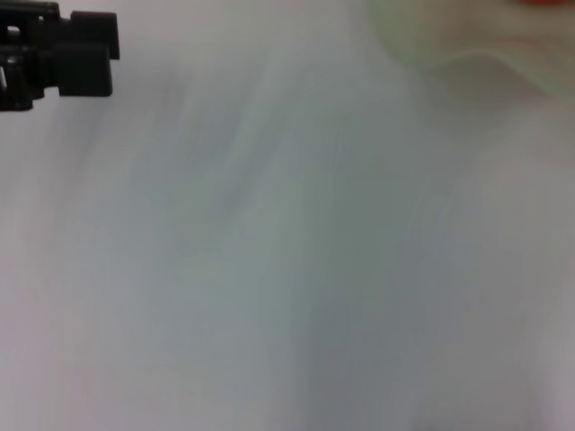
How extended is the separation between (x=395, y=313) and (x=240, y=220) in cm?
10.1

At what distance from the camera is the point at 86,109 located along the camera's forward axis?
15.31 inches

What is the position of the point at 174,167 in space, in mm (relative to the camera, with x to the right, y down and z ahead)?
(-72, -30, 330)

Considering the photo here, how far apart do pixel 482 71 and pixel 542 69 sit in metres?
0.024

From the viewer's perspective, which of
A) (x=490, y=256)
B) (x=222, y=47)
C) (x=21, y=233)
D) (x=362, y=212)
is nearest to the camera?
(x=490, y=256)

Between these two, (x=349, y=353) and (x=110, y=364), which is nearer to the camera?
(x=349, y=353)

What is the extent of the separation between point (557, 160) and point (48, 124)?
1.141ft

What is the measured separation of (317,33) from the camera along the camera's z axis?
294 millimetres

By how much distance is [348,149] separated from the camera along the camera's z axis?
0.269 metres

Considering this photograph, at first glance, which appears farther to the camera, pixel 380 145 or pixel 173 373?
pixel 173 373

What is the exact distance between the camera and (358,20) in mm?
282

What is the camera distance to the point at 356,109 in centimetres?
27.1

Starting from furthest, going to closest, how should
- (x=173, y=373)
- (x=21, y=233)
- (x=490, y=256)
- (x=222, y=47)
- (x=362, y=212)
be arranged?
(x=21, y=233) → (x=222, y=47) → (x=173, y=373) → (x=362, y=212) → (x=490, y=256)

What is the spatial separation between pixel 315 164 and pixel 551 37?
0.385 feet

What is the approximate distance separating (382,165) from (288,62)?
0.087 meters

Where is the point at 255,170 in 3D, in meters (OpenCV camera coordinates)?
(-0.021, -0.026, 0.297)

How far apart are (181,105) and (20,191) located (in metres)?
0.159

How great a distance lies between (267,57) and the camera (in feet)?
1.017

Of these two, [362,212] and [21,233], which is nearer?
[362,212]

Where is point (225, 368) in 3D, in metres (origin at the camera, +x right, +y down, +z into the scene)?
(-0.034, 0.078, 0.279)

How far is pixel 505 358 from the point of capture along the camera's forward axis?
211 mm

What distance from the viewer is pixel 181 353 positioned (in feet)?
0.972

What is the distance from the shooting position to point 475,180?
0.762ft
